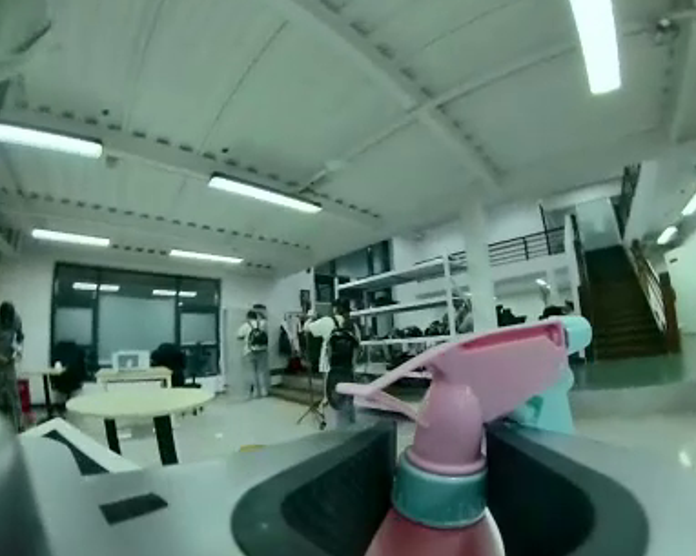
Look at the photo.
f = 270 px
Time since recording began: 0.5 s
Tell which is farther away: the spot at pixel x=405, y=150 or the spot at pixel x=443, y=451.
The spot at pixel x=405, y=150

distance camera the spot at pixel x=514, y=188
2.92 meters

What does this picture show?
A pink spray bottle stands between dark gripper jaws in a large bright room with a round table, shelves, a staircase and a few people in the background.

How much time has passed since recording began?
0.5 s have passed since recording began.

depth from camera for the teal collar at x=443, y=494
0.07 meters

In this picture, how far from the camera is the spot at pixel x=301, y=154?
2.93 meters

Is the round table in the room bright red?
No, the round table has a pale top.

